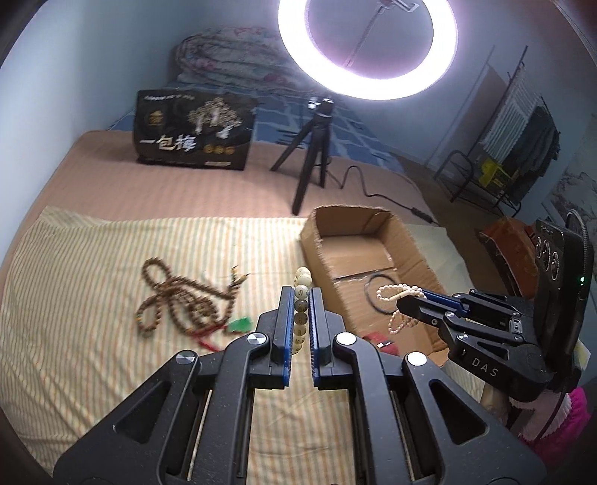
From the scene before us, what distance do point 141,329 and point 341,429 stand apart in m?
0.250

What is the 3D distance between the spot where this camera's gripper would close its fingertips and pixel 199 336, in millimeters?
159

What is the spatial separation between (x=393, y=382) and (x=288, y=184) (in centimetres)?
42.3

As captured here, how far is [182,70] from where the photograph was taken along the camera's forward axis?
0.743m

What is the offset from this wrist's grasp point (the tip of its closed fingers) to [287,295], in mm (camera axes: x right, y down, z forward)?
(-6, -6, -21)

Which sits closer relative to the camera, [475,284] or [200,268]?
[200,268]

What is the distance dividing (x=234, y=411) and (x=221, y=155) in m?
0.421

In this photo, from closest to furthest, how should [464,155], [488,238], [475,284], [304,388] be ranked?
[304,388] < [475,284] < [488,238] < [464,155]

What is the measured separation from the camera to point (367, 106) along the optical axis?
1515 millimetres

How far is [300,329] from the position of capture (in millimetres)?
114

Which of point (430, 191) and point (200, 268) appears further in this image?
point (430, 191)

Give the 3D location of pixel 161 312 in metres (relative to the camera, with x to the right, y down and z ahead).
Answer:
(-0.154, 0.086, 0.213)

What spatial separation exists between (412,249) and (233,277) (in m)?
0.278

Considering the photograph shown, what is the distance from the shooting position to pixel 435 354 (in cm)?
26.1

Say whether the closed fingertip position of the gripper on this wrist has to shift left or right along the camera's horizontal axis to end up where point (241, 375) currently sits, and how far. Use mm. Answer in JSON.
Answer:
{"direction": "left", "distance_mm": 18}

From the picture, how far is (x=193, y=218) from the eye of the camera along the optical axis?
0.319 meters

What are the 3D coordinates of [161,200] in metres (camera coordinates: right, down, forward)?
(-0.225, -0.058, 0.324)

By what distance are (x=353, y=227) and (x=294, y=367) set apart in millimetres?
242

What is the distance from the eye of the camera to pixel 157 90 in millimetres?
281

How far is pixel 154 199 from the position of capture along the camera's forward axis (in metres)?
0.321

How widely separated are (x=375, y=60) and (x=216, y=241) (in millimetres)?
353

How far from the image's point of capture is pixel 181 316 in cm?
22.5

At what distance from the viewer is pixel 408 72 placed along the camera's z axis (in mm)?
247

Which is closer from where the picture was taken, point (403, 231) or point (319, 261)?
point (319, 261)

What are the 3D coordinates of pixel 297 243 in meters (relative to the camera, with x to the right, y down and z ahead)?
(-0.003, 0.012, 0.351)

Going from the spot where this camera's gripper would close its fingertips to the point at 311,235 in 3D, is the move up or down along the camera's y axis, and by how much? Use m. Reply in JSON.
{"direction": "up", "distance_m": 0.035}

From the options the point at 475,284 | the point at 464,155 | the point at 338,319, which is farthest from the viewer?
the point at 464,155
